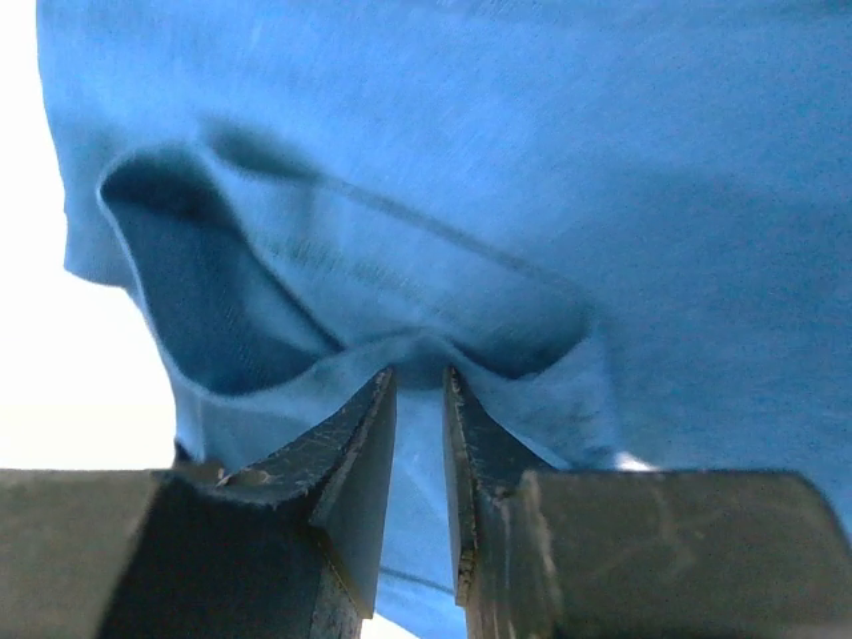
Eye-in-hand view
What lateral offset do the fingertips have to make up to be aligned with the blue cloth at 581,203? My estimate is 1.3 in right.
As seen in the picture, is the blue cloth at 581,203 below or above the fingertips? The blue cloth at 581,203 appears above the fingertips in the picture.
